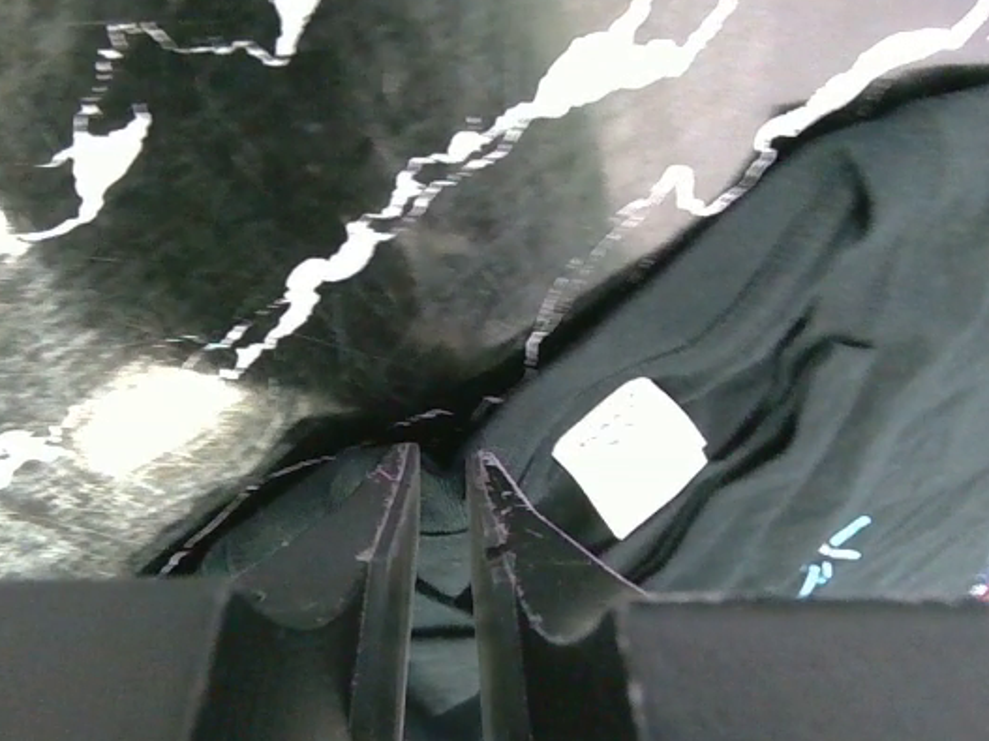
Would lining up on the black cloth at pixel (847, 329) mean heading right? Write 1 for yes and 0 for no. 1
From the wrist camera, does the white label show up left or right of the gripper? The white label? right.
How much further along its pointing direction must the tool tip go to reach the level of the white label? It's 2 cm.
